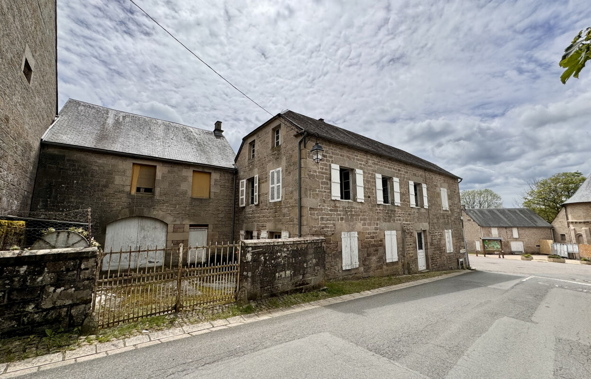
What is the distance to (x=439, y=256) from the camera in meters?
13.1

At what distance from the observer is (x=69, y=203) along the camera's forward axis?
898cm

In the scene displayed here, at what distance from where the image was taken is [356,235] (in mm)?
9141

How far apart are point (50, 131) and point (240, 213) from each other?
804 cm

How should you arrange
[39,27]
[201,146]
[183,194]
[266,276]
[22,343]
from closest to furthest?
[22,343] → [266,276] → [39,27] → [183,194] → [201,146]

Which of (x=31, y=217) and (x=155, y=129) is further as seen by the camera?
(x=155, y=129)

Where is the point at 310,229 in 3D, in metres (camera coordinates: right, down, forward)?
(0.49, 1.31, 7.95)

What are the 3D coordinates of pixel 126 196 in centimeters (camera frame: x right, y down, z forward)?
(-700, 30, 998)

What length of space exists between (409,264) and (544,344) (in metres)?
7.40

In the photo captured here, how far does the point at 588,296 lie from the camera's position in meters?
7.53

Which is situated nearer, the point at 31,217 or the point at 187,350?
the point at 187,350

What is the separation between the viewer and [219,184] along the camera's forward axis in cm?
1227

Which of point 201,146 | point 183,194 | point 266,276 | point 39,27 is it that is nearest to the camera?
point 266,276

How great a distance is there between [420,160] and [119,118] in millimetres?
18092

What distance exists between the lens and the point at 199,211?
11469 mm

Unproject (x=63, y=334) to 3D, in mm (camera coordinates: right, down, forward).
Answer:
(-3345, 2087, 3475)

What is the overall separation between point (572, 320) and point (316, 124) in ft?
31.9

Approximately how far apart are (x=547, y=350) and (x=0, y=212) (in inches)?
462

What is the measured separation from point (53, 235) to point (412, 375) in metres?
7.49

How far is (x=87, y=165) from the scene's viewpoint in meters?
9.43

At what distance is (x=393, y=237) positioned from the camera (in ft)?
34.5

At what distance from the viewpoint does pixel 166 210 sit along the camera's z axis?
10664 mm

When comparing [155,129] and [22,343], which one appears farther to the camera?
[155,129]
